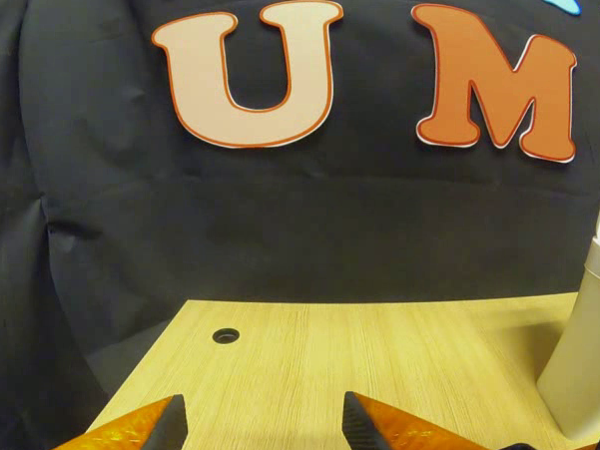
Does the surface at (357,193) lie beyond 110 cm of the camera?
No.

Report the depth value at the surface at (53,190). (Unit: cm)
I'd estimate 47.9 cm.

camera to the surface at (169,347) distance pls
(Unit: cm)
The camera is 50.9 cm from the surface at (169,347).

Tell me how far into the scene the surface at (463,168) sits, measured from the camera. (Unit: cm)
Around 50.8 cm.

Checking: how far is the surface at (501,318) from my camera right now, in cm?
54.8 cm.

How far is the surface at (357,193) to the surface at (501,318), in cm?
About 42.4 cm.

From the camera, how far is the surface at (128,352), in cm?
Looks like 62.1 cm.

Please report the distance between the lens and the surface at (475,282). (Unit: cm)
It's 60.0 cm away.

